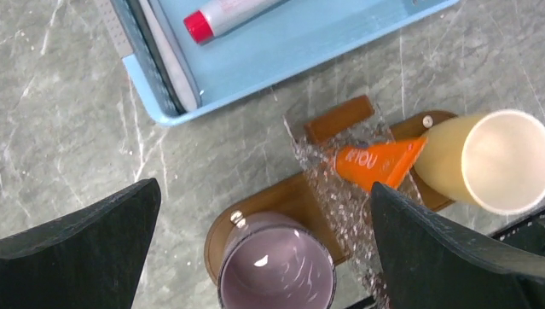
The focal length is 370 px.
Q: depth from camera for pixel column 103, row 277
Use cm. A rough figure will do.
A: Roughly 10 centimetres.
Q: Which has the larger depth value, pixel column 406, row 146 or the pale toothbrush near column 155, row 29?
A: The pale toothbrush near column 155, row 29 is deeper.
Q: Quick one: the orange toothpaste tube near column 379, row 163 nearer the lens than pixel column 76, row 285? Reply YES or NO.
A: NO
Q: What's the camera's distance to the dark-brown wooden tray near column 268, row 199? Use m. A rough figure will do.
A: Roughly 0.36 metres from the viewpoint.
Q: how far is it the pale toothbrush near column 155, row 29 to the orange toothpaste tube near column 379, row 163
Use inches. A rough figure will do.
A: About 10 inches, straight-line.
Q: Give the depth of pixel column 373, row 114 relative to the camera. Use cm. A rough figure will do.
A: Estimated at 31 centimetres.
